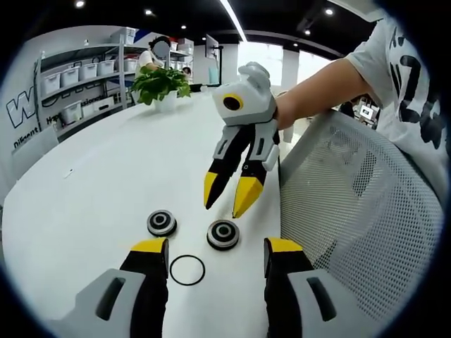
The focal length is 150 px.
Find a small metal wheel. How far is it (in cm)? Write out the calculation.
Pixel: (223, 234)
Edges: (206, 235), (239, 235)
Apparent span = 239 - 206 = 33 px
Actual span ≈ 4.2 cm
Depth = focal length · actual span / apparent span = 150 · 4.2 / 33 = 19.1 cm
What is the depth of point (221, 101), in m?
0.18
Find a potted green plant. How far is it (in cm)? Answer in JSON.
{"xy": [162, 84], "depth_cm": 66.3}
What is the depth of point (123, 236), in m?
0.17
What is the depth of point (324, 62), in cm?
322.1
